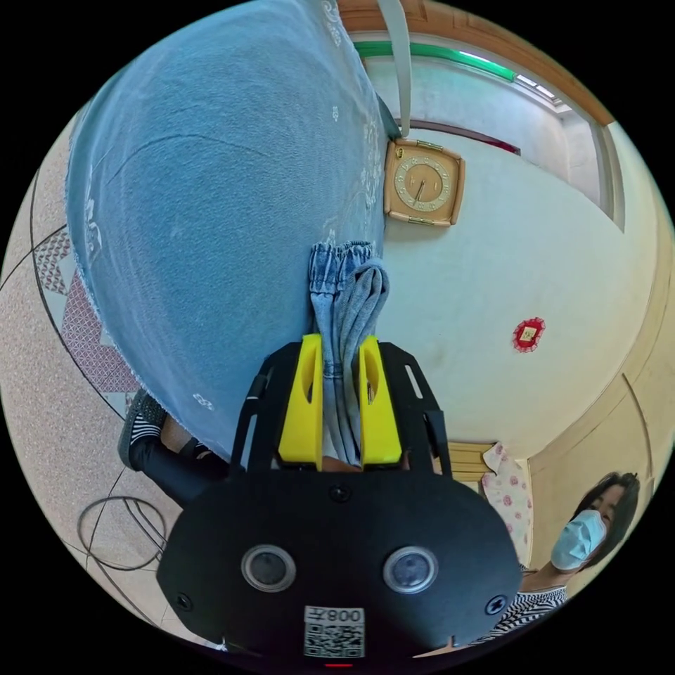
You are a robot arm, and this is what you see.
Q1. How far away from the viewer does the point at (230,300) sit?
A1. Somewhere near 12.5 centimeters.

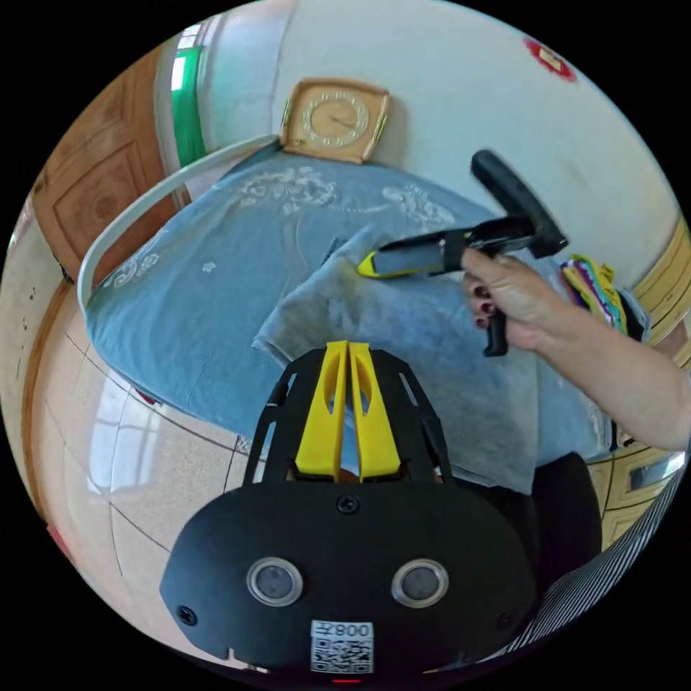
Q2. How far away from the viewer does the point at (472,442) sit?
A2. Somewhere near 26.1 centimeters.

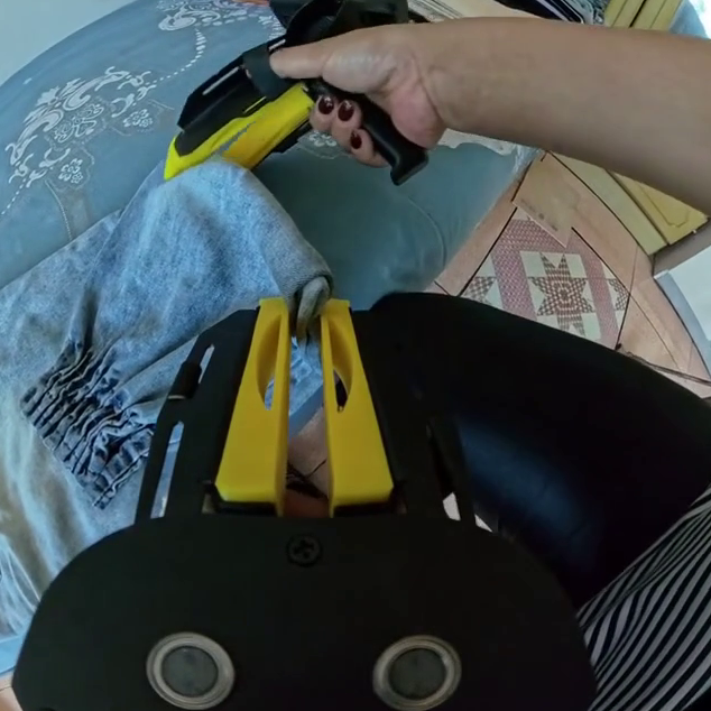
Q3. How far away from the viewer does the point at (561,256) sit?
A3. Somewhere near 127.3 centimeters.

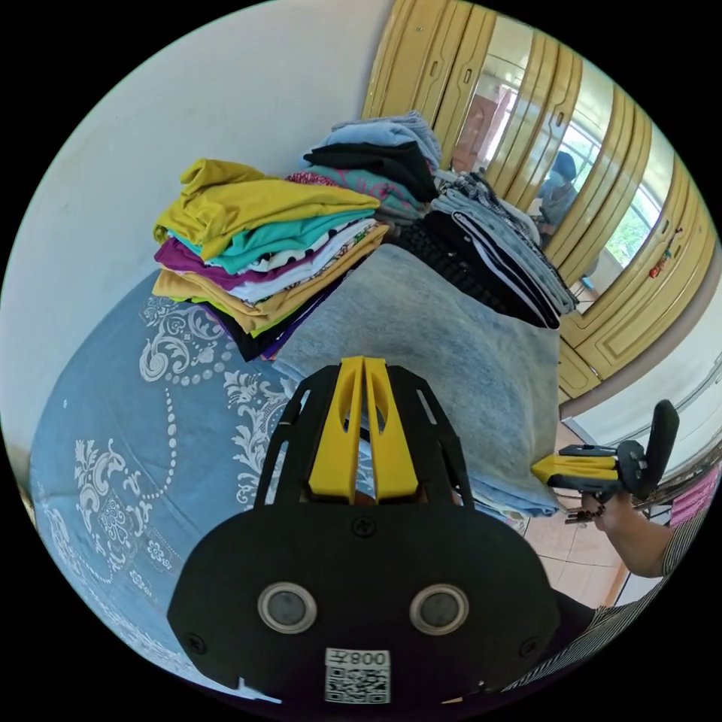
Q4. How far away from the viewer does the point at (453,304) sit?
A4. Somewhere near 34.2 centimeters.

